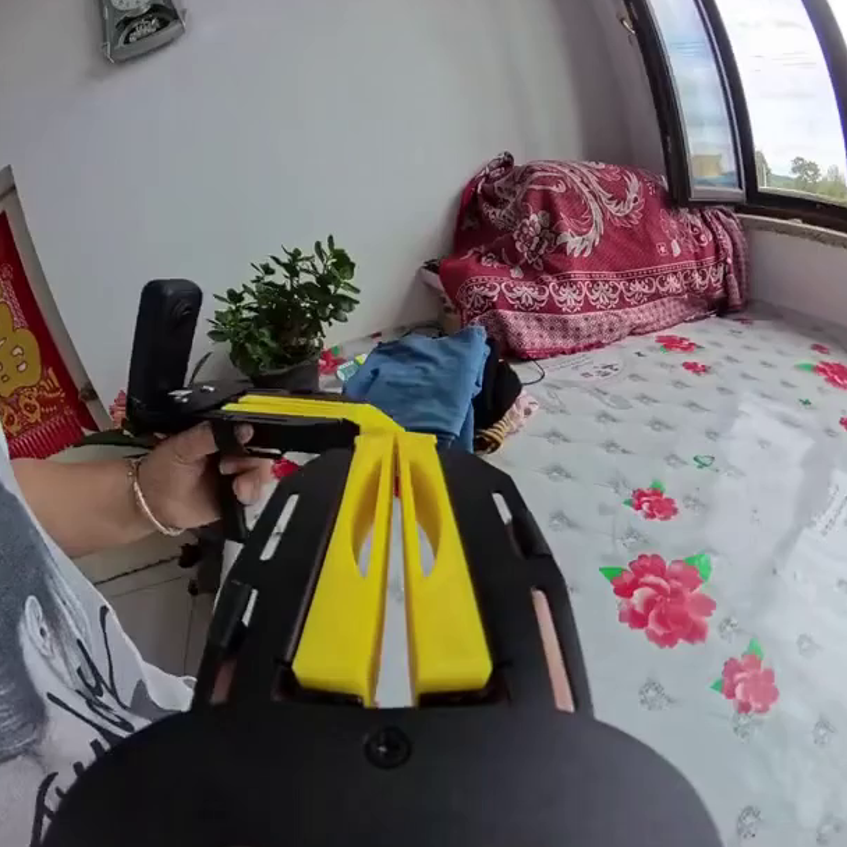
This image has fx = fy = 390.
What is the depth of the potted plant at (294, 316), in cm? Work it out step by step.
True span ≈ 33.9 cm
Opposite edges: (236, 367), (354, 266)
Span in the image = √((354 - 236)² + (367 - 266)²) = 155 px
Distance = focal length × true span / span in the image = 390 × 33.9 / 155 = 85.3 cm
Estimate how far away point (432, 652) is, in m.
0.062
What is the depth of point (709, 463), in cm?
49.6
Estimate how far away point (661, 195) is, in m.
0.866
